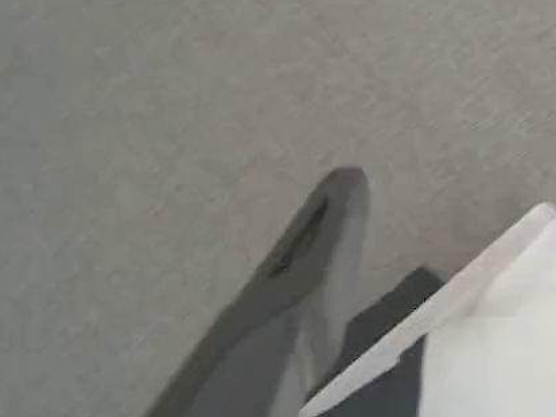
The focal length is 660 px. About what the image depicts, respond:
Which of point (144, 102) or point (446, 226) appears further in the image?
point (144, 102)

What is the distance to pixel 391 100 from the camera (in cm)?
25.6

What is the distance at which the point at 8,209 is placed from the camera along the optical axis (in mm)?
287

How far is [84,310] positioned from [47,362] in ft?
0.07

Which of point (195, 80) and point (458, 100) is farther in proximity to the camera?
point (195, 80)

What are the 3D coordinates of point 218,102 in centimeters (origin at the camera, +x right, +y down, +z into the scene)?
(-2.2, -4.2, 27.5)

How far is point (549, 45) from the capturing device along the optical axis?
0.813 ft

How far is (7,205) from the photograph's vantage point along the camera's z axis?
11.36 inches

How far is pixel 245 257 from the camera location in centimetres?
25.1

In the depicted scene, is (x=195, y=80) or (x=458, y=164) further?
(x=195, y=80)

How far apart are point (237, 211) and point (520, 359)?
0.11 metres

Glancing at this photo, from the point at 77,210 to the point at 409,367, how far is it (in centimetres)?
13.9

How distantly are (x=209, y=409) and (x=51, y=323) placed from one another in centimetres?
20.7

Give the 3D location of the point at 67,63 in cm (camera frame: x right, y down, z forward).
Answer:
(-8.4, -6.1, 30.2)

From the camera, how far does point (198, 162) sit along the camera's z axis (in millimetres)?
269

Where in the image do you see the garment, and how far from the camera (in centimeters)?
[539, 398], 20.4 centimeters

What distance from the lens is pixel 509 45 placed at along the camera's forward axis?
0.25 meters

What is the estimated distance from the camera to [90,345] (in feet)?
0.85
